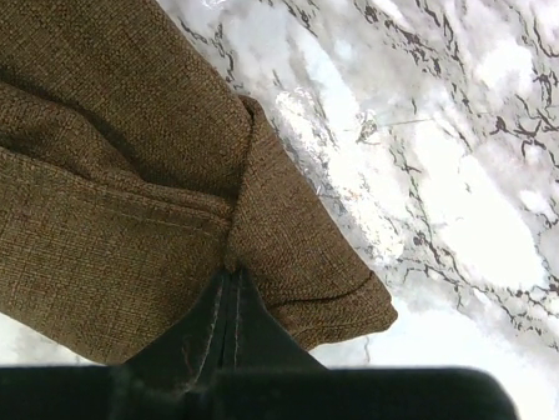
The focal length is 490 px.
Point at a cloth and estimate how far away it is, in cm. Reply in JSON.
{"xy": [56, 164], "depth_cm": 12.5}
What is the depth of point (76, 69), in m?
0.128
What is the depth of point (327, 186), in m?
0.156
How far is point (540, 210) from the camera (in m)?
0.164
